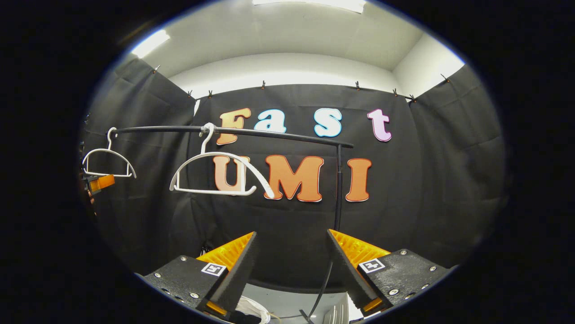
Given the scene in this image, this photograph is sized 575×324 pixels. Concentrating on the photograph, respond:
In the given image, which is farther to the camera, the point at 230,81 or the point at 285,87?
the point at 230,81

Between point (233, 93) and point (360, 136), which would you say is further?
point (233, 93)

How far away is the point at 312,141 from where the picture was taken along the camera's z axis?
17.25 inches

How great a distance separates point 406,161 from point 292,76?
4.367ft

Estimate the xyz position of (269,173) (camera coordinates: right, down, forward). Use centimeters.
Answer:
(-12.4, 5.6, 92.6)

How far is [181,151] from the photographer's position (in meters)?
1.018

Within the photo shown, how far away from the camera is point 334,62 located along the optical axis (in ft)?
3.882

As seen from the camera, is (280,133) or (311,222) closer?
(280,133)

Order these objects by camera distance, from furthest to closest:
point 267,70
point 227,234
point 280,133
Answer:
point 267,70, point 227,234, point 280,133

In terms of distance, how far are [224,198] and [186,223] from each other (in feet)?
1.564

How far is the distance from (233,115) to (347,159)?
0.984 m

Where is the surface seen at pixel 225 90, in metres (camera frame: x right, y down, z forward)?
(-0.692, -0.934, 1.261)

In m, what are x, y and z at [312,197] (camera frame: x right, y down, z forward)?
(0.145, 0.225, 0.853)

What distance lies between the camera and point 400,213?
2.407 feet

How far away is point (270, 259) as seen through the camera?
84.4cm

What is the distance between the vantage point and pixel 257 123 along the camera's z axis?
104.3 centimetres

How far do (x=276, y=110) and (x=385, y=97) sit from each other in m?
0.972

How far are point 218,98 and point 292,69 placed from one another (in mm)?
837

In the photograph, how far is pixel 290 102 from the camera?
40.81 inches

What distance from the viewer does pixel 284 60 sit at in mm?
1278

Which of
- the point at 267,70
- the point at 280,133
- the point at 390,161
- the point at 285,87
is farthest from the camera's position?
the point at 267,70

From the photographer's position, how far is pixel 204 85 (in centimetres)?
125.8

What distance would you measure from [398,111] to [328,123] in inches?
26.54
